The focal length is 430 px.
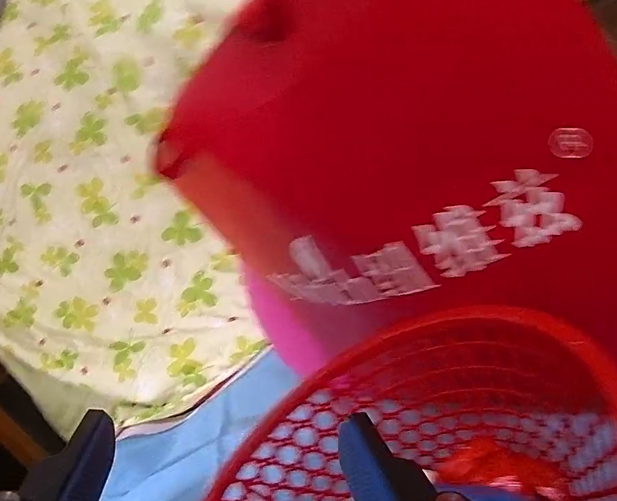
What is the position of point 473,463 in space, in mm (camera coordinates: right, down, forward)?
(104, 121, 221)

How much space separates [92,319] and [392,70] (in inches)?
42.48

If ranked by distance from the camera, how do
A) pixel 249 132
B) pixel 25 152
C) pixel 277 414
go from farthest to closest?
pixel 25 152, pixel 277 414, pixel 249 132

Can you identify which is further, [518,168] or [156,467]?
[156,467]

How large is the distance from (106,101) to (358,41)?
3.393 ft

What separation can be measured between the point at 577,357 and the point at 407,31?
0.494 ft

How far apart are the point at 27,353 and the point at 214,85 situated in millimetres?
1089

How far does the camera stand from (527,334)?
192mm

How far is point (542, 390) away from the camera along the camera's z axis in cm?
19.7

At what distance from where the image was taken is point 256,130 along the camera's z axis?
0.724ft

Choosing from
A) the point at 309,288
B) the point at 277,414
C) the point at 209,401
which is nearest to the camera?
the point at 277,414

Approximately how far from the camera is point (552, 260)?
7.57 inches

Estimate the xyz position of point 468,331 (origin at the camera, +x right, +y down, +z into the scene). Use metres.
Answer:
(0.092, 0.043, 0.230)

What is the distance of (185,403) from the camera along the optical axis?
847 millimetres

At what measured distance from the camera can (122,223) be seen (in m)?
1.037

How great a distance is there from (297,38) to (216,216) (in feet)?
0.608

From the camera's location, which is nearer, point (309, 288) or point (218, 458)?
point (309, 288)

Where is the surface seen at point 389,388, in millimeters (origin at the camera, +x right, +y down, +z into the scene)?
(56, 88, 269)

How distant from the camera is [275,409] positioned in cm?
26.2

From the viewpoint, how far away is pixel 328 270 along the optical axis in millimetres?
278

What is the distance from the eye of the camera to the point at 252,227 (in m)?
0.300

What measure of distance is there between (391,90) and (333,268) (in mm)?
128

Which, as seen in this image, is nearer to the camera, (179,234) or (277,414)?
(277,414)
